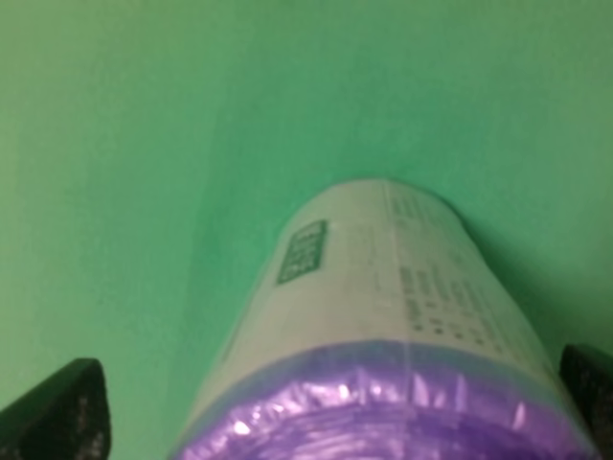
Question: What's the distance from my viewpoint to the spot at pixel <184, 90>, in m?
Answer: 0.181 m

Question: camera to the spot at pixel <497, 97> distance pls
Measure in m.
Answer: 0.176 m

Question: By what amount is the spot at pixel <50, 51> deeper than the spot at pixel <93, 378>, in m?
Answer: 0.076 m

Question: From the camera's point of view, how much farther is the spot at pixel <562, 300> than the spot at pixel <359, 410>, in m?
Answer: 0.116 m

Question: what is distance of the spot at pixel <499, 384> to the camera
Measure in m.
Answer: 0.076 m

